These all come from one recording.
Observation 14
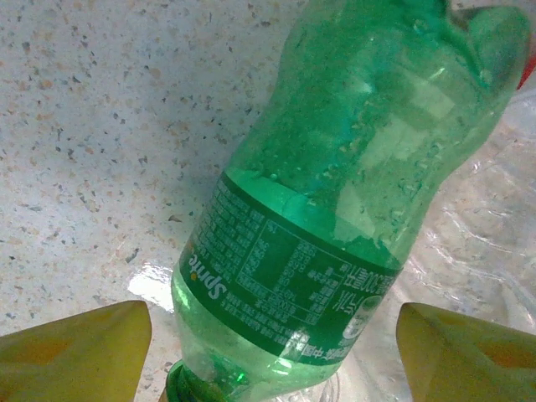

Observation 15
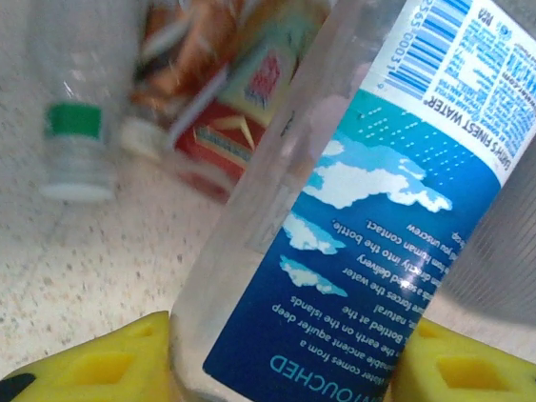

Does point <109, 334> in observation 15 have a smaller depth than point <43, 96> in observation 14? Yes.
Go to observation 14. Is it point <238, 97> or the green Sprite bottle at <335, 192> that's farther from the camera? point <238, 97>
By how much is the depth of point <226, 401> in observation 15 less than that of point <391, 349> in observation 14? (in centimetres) 7.9
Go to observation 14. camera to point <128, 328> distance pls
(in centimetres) 8.1
